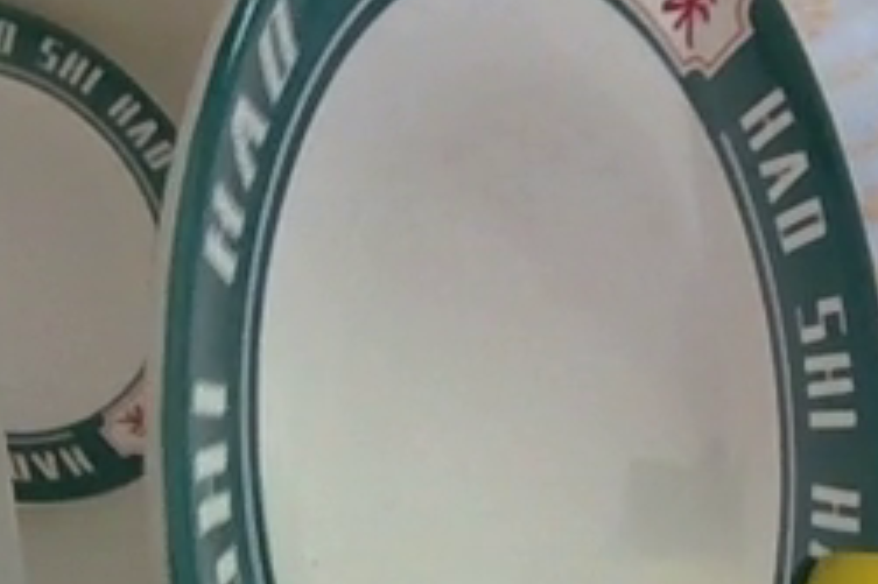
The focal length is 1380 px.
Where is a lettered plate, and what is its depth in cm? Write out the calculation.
Pixel: (71, 145)
Edge pixels: (61, 31), (102, 490)
Span in the image = sqrt((102 - 61)^2 + (490 - 31)^2) = 461 px
Actual span: about 16.7 cm
Distance from the camera = focal length * actual span / span in the image = 1380 * 16.7 / 461 = 50.0 cm
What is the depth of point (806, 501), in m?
0.246
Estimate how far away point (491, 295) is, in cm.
19.3
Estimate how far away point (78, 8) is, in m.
0.488
